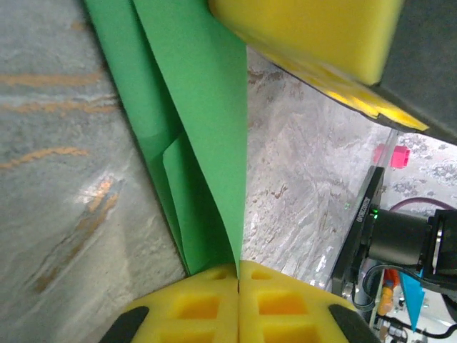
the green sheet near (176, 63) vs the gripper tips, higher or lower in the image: higher
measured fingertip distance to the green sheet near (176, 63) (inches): 3
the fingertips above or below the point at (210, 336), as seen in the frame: above
